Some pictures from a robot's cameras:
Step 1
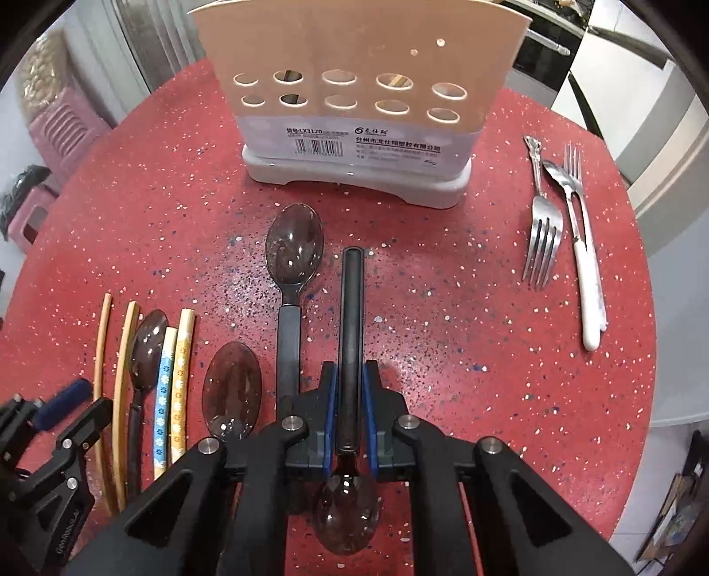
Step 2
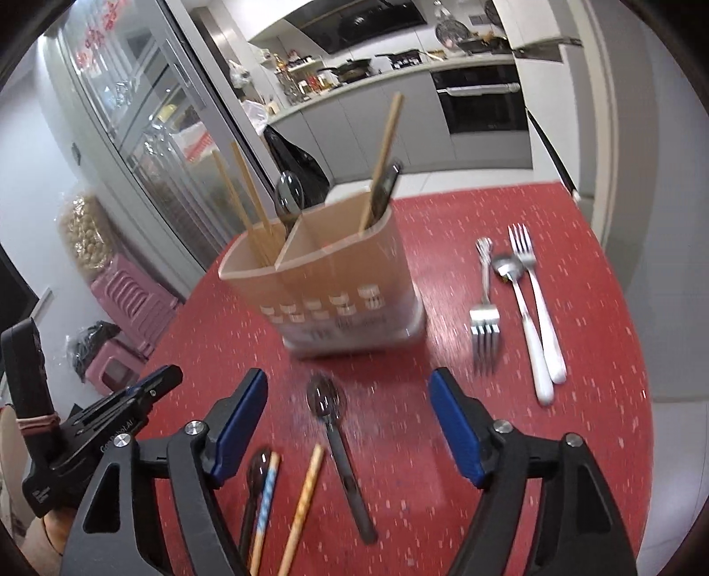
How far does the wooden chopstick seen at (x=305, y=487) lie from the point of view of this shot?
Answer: Along the camera's viewing axis, the wooden chopstick seen at (x=305, y=487) is 189 millimeters out.
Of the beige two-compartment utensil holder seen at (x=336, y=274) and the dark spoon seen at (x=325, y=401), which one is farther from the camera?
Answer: In this photo, of the dark spoon seen at (x=325, y=401) and the beige two-compartment utensil holder seen at (x=336, y=274), the more distant one is the dark spoon.
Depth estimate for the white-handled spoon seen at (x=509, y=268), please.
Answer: The depth of the white-handled spoon seen at (x=509, y=268) is 254 millimeters.
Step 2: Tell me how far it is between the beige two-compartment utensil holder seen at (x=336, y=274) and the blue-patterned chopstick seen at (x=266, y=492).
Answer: The real-world distance between the beige two-compartment utensil holder seen at (x=336, y=274) and the blue-patterned chopstick seen at (x=266, y=492) is approximately 203 millimeters.
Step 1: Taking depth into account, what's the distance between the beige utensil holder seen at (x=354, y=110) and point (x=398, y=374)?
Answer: The distance separating the beige utensil holder seen at (x=354, y=110) and point (x=398, y=374) is roughly 131 millimeters.
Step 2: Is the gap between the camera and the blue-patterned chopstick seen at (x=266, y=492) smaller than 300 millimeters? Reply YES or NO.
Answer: YES
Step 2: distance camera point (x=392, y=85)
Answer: Along the camera's viewing axis, point (x=392, y=85) is 1320 millimeters out.
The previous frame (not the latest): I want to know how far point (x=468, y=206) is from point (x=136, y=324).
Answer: Point (x=468, y=206) and point (x=136, y=324) are 236 millimeters apart.
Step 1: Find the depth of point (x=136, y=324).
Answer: The camera is separated from point (x=136, y=324) by 141 millimeters.
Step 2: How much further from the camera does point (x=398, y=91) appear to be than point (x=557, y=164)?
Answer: From the camera, point (x=398, y=91) is more distant than point (x=557, y=164) by 885 millimeters.
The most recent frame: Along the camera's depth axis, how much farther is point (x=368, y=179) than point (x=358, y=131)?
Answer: With point (x=358, y=131) set to zero depth, point (x=368, y=179) sits at 311 millimeters.
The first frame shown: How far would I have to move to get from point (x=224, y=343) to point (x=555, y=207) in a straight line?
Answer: Taking depth into account, point (x=224, y=343) and point (x=555, y=207) are 230 millimeters apart.
